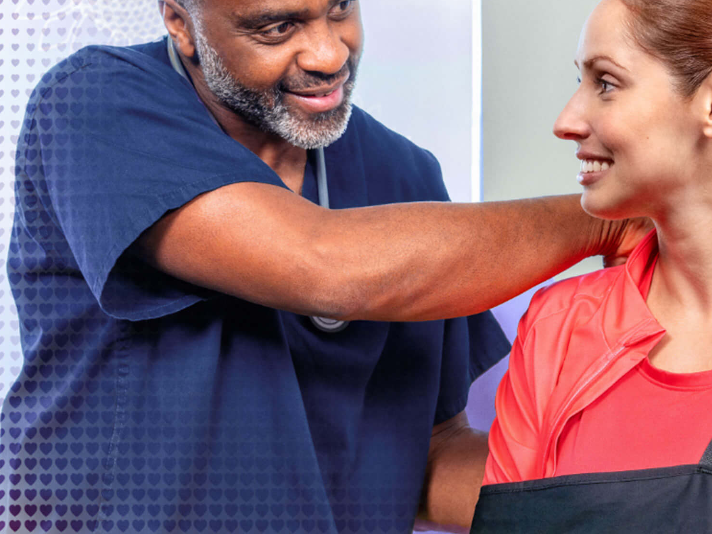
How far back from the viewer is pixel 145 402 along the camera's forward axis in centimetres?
133

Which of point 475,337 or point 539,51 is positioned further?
point 539,51

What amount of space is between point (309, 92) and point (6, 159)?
348 millimetres

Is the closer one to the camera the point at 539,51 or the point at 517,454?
the point at 517,454

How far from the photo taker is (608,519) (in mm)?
1085

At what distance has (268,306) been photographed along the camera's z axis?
1.32 meters

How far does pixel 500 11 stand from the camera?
306cm

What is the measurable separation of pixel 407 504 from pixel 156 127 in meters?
0.54

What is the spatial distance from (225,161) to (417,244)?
22cm

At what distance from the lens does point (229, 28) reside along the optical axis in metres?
1.34

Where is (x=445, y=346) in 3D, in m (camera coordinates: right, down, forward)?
(0.11, 0.10, 1.57)

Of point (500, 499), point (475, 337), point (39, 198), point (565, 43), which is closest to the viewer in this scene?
point (500, 499)

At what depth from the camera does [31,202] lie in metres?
1.38

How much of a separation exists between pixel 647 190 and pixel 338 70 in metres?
0.38

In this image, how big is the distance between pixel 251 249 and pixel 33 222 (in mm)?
300

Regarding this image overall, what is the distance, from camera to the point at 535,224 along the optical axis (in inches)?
50.6

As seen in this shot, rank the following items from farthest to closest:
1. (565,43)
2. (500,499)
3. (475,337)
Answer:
1. (565,43)
2. (475,337)
3. (500,499)

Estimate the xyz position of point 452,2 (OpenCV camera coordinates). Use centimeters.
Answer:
(26, -72, 341)

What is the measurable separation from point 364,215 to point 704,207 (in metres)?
0.33

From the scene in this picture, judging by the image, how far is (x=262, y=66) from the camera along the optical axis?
1.35 metres

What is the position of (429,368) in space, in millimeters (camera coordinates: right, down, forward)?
(88, 122, 1501)

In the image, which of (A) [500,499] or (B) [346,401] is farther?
(B) [346,401]

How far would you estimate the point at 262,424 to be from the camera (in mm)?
1332
